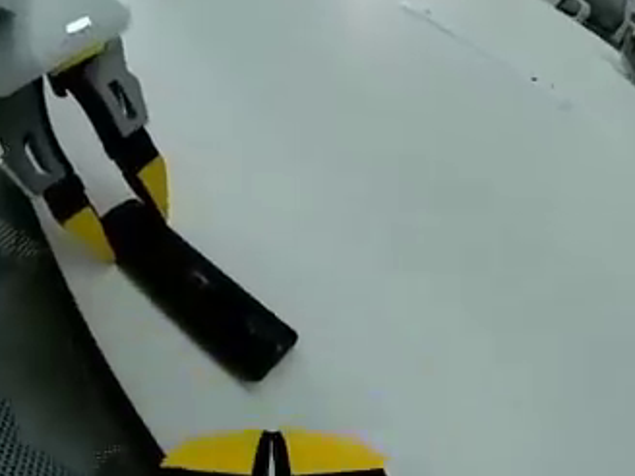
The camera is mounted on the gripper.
- the black remote control breadth (cm): 3.8
